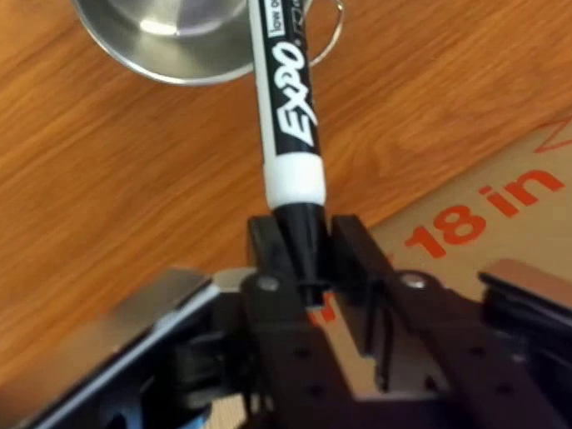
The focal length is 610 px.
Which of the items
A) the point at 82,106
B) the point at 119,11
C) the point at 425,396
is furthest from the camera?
the point at 82,106

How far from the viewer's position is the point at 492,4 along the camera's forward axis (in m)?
0.338

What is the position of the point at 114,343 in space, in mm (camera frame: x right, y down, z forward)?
(-29, 22, 102)

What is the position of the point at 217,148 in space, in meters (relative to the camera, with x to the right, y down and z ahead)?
(-0.039, -0.037, 0.341)

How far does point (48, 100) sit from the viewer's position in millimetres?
305

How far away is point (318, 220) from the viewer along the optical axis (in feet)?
0.538

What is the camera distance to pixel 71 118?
0.313m

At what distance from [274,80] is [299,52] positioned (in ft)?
0.040

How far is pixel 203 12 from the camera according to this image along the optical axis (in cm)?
27.9

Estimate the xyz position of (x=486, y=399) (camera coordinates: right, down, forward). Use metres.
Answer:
(0.029, 0.027, 0.095)

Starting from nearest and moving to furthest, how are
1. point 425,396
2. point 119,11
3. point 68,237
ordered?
point 425,396 → point 119,11 → point 68,237

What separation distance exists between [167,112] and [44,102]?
0.214 ft

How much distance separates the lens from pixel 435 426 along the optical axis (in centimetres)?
9.6

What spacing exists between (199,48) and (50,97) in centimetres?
9.2

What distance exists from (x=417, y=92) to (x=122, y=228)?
186mm

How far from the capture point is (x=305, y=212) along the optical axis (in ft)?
0.540

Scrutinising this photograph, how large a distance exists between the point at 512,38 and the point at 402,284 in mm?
264

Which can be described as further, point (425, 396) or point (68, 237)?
point (68, 237)

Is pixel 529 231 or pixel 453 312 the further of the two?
pixel 529 231

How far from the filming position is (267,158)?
0.563ft

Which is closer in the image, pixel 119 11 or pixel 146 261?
pixel 119 11

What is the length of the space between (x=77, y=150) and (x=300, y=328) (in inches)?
9.78

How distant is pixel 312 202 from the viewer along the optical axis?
0.167 metres
